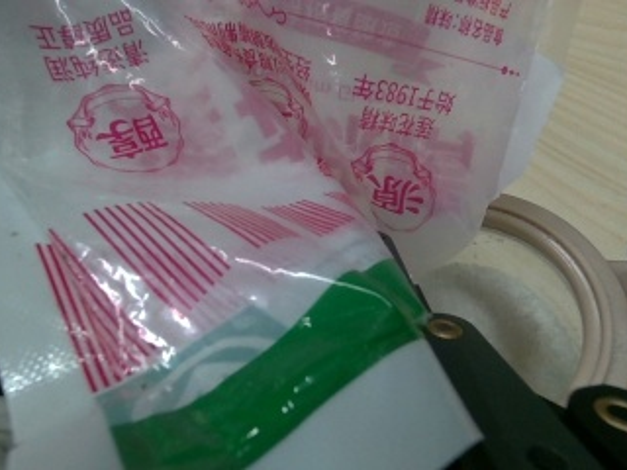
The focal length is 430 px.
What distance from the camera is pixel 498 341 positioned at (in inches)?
7.51

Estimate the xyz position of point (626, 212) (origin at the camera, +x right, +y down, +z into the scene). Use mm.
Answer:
(149, -11, 202)

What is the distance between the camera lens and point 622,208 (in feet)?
0.669

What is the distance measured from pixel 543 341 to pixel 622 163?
10.5 centimetres

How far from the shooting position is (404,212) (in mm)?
125

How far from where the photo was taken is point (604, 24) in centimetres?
26.8

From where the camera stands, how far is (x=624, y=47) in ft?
0.832

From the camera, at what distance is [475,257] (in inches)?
8.45

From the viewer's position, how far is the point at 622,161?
217mm

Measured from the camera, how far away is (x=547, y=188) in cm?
22.1

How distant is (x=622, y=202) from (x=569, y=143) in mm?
44

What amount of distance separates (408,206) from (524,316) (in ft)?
0.348

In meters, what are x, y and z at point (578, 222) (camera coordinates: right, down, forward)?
(0.129, -0.006, 0.207)

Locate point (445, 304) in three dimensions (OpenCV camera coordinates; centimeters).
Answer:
(6.4, 3.4, 20.7)

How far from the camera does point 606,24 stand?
0.878 ft
